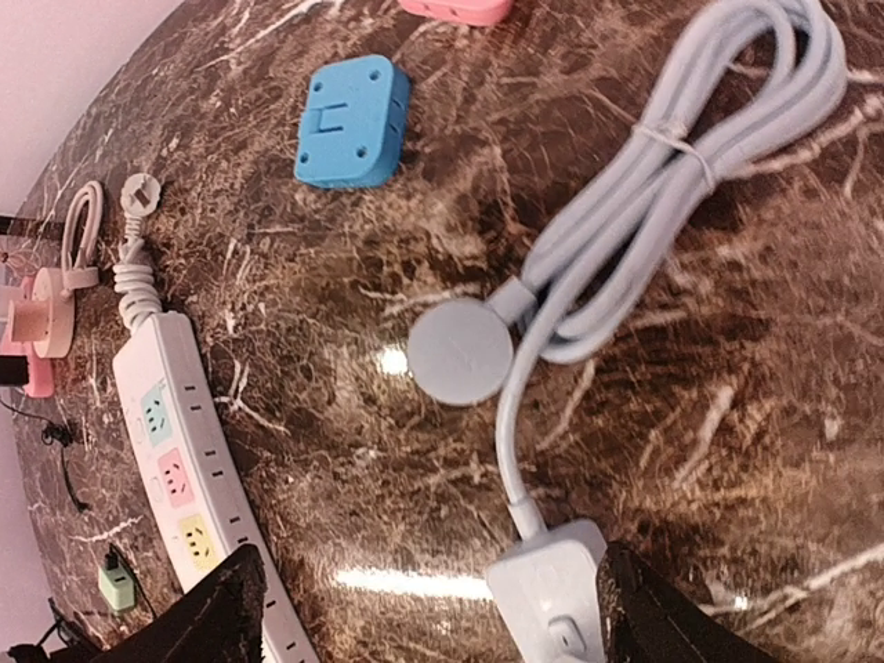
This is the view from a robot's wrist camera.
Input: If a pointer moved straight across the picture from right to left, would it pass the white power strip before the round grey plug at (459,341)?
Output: No
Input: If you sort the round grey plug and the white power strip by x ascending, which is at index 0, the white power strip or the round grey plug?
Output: The white power strip
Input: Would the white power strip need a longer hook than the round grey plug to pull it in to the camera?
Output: Yes
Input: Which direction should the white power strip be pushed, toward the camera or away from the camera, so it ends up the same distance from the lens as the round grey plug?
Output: Toward the camera
